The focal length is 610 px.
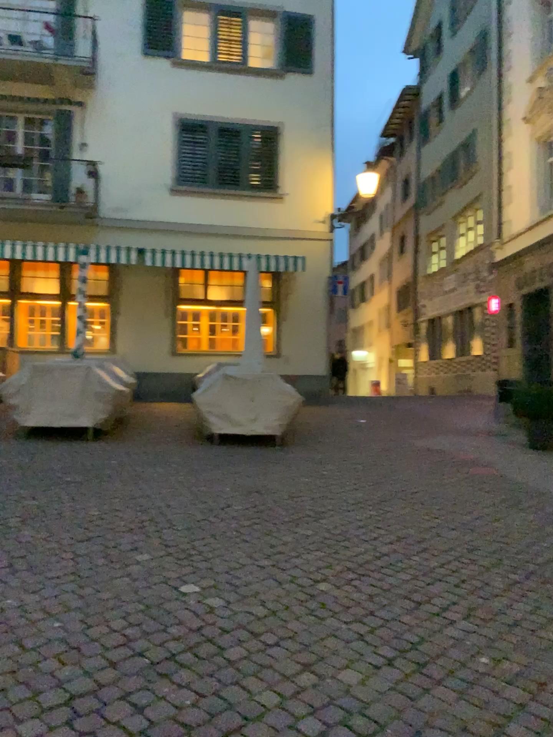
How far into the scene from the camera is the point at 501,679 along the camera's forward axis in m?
2.56

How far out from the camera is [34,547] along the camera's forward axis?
3.77m

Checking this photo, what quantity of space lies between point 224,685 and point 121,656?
1.61 ft

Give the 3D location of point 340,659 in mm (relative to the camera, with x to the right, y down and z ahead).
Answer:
(280, 1299, 2660)

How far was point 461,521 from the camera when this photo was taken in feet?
15.5

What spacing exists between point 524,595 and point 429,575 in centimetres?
53

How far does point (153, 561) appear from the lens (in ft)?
12.0

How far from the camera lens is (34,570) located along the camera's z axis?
3432 millimetres

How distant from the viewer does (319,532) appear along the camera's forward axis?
435 cm

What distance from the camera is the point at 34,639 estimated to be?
8.84ft

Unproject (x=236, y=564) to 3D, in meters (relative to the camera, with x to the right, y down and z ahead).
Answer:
(-0.24, 1.23, 3.68)

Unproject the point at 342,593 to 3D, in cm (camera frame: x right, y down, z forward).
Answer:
(37, 127, 335)

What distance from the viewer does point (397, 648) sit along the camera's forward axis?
2779 millimetres

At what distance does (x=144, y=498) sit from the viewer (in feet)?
16.0
